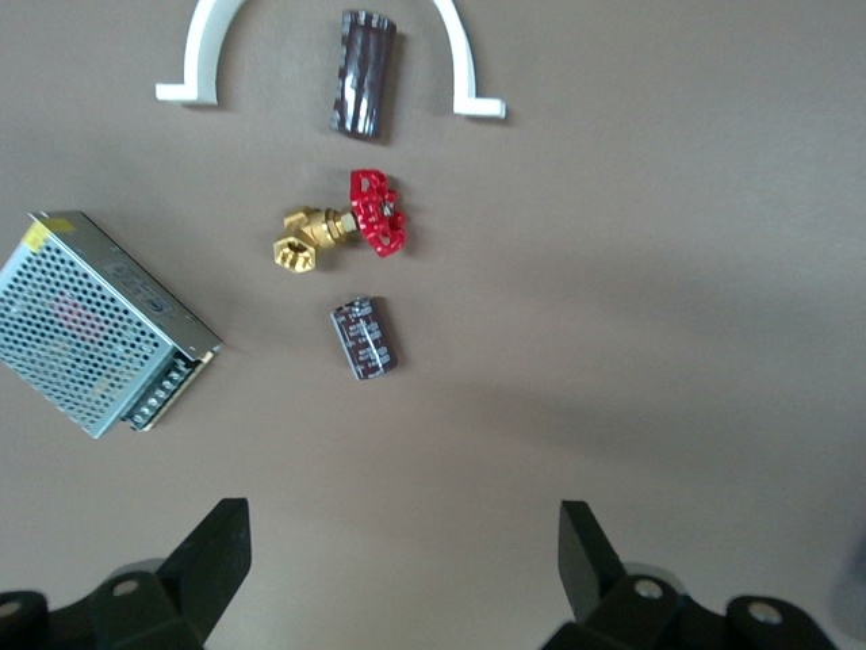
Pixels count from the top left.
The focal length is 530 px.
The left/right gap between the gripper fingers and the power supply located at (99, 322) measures 21 cm left.
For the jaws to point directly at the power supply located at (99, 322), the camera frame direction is up.
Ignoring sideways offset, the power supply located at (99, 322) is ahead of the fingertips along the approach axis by 17 cm.
